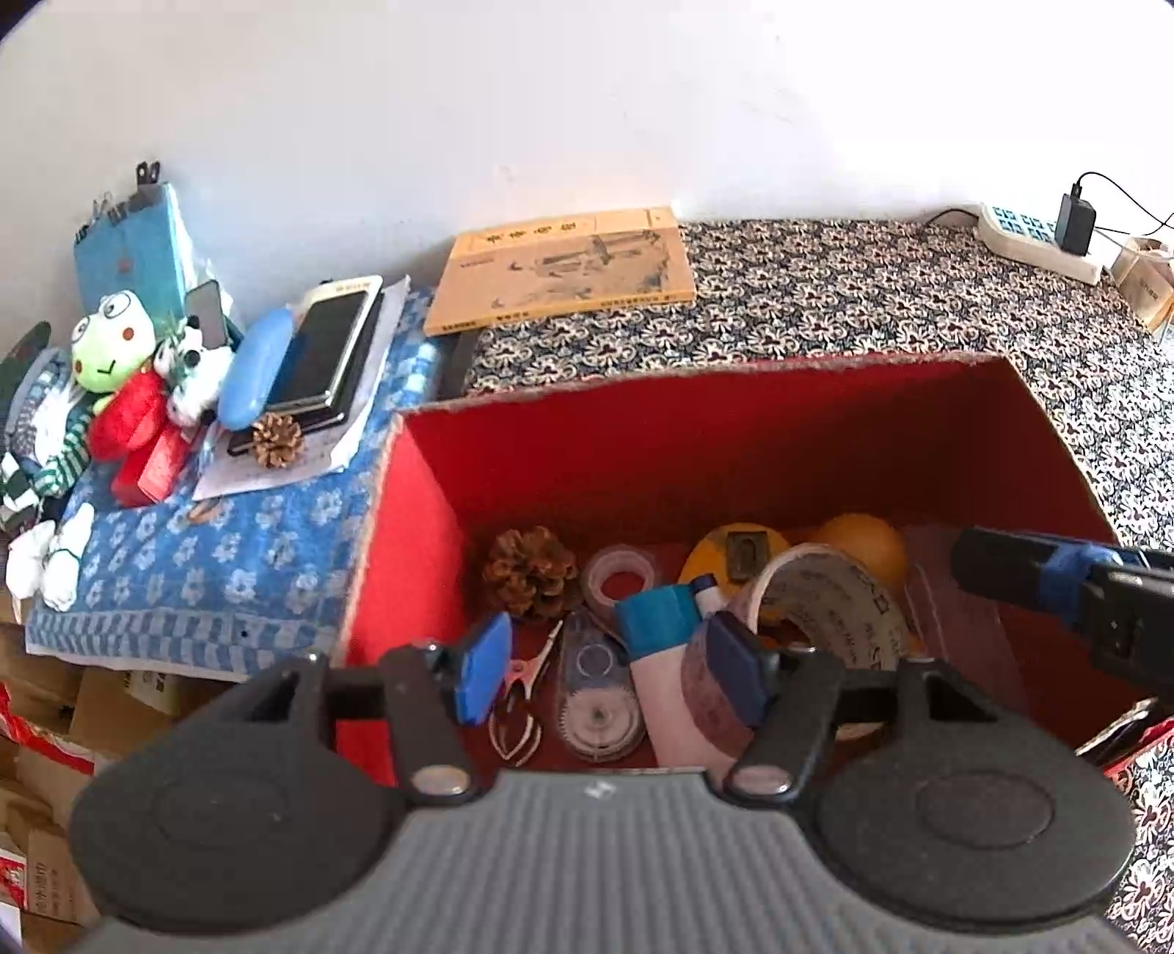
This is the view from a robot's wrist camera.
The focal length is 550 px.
Distance, the correction-tape dispenser located at (x=595, y=698) to the blue cap located at (x=658, y=621)? Measure in millimeters. Answer: 50mm.
Distance, the blue case located at (x=254, y=368) to the large tape roll located at (x=830, y=595)? Measure in millimeters. Answer: 511mm.
Distance, the phone located at (x=331, y=353) to the yellow disc located at (x=734, y=551)? Measure in millimeters. Answer: 417mm.
Distance, the metal clip located at (x=525, y=690) to the pine cone located at (x=530, y=573)? Measure in millimeters. Answer: 60mm.
Distance, the red box located at (x=734, y=441) to the yellow book located at (x=562, y=268)? Measure in millimeters. Answer: 331mm.
the yellow book located at (x=562, y=268) or the orange ball located at (x=863, y=547) nearer to camera Answer: The orange ball.
For a two-finger grasp, how wide is the pine cone located at (x=530, y=573)? Measure in millimeters. Answer: 51mm.
When you look at this picture and think about how far things are from the camera, which would you say is nearer, the phone located at (x=331, y=353) or the red box located at (x=734, y=441)? Answer: The red box.
